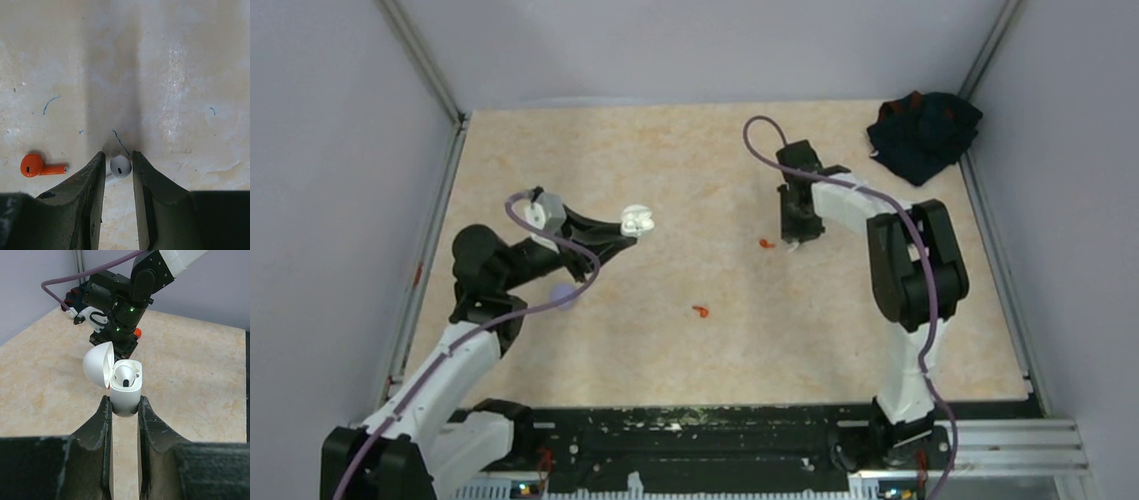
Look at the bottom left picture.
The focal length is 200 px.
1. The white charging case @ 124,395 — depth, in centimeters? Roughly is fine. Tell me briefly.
The white charging case @ 124,395 is at a depth of 12 centimeters.
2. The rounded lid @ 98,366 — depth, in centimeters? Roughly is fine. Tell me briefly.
The rounded lid @ 98,366 is at a depth of 12 centimeters.
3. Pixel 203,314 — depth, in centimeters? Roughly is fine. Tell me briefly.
Pixel 203,314 is at a depth of 78 centimeters.
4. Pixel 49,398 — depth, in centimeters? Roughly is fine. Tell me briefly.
Pixel 49,398 is at a depth of 48 centimeters.
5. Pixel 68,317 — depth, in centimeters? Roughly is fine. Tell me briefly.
Pixel 68,317 is at a depth of 75 centimeters.
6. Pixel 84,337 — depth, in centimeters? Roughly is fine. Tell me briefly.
Pixel 84,337 is at a depth of 66 centimeters.
